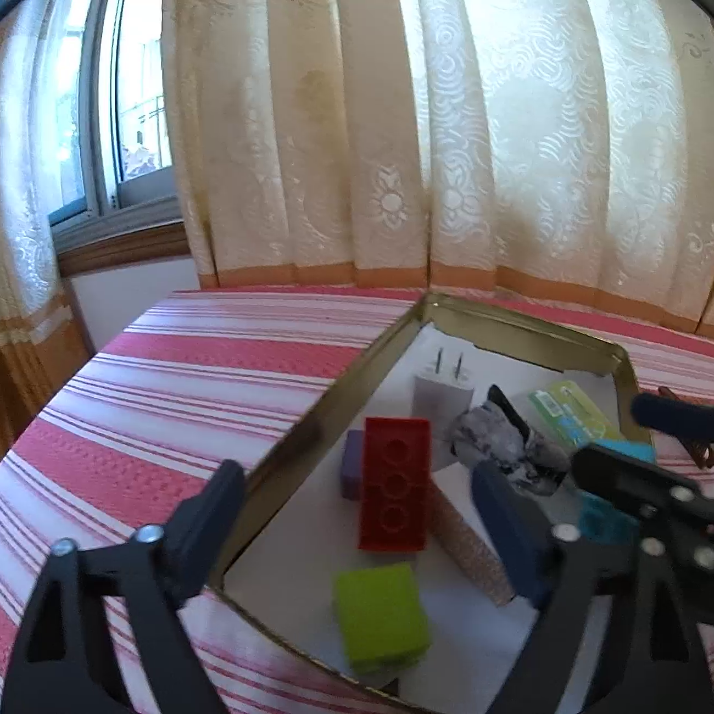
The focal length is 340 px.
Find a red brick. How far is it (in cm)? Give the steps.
Position in the image: (394, 484)
Opposite edges: (361, 484), (429, 487)
Span in pixels = √((429 - 361)² + (487 - 484)²) = 68 px
Physical span ≈ 3.2 cm
Depth = focal length · physical span / span in pixels = 340 · 3.2 / 68 = 16.0 cm
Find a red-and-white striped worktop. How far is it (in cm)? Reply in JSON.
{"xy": [191, 396], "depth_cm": 26.4}
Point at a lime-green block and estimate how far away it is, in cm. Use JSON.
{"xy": [380, 615], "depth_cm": 10.1}
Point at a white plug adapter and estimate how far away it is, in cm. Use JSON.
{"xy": [444, 393], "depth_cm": 19.4}
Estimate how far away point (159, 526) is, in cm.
6.8
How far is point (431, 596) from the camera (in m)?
0.131
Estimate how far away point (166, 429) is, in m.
0.232
